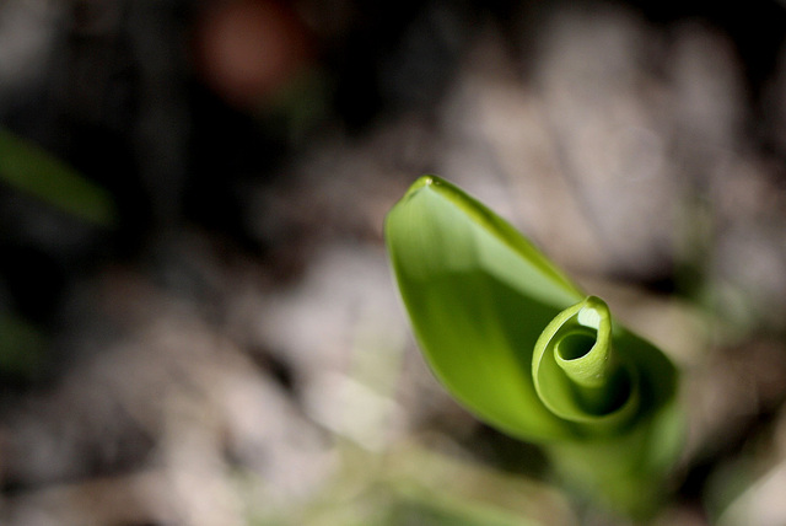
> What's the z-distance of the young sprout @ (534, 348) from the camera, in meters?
0.121
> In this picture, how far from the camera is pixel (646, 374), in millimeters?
131
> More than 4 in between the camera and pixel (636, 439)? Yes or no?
Yes.
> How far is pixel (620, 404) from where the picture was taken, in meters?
0.133
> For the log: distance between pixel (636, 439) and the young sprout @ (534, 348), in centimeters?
2.5
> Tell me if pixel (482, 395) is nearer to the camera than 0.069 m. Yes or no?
No.
